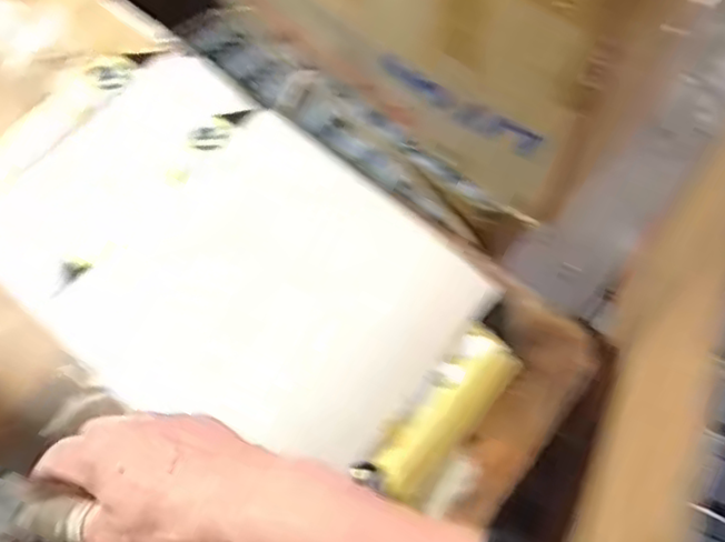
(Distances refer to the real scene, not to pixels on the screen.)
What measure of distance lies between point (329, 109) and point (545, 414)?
2.106 feet

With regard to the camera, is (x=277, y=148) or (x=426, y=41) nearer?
(x=277, y=148)

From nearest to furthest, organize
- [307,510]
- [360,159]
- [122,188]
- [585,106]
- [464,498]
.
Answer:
[307,510]
[464,498]
[122,188]
[585,106]
[360,159]

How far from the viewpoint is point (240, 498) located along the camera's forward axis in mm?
294

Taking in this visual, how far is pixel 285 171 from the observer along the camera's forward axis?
24.73 inches

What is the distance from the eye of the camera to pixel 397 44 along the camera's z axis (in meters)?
0.839

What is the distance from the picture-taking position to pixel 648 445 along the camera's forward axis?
541mm

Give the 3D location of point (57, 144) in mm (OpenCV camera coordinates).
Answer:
(-267, -110, 621)

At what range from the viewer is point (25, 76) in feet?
2.372

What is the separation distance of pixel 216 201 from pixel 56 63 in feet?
0.884

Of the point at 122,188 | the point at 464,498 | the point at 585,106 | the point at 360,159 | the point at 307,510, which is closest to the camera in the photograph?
the point at 307,510

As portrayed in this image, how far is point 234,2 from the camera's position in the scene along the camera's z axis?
112.2cm

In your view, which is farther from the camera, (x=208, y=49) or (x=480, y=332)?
(x=208, y=49)

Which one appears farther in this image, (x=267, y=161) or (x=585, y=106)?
(x=585, y=106)

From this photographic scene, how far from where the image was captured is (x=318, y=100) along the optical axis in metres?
1.075

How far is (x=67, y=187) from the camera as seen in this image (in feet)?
1.991

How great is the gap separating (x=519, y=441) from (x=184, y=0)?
3.915 ft

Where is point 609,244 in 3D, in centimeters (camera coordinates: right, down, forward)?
(52.8, -5.6, 151.5)

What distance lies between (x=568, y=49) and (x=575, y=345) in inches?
11.26

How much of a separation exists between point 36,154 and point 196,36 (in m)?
0.596

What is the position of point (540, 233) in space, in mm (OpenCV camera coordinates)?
(385, -80, 1531)

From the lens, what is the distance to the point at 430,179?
1.004 m

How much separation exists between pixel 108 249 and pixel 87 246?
0.064 ft
